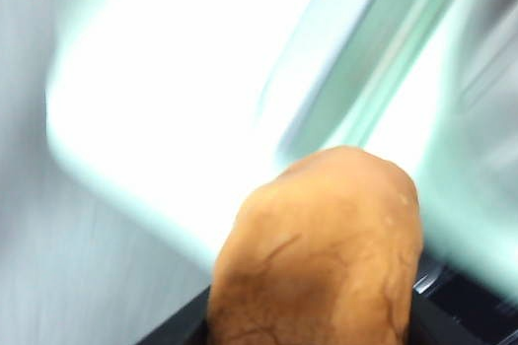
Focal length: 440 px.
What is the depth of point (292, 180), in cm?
9.5
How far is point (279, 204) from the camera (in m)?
0.09
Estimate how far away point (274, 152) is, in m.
0.20
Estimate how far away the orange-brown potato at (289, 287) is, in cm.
9.1
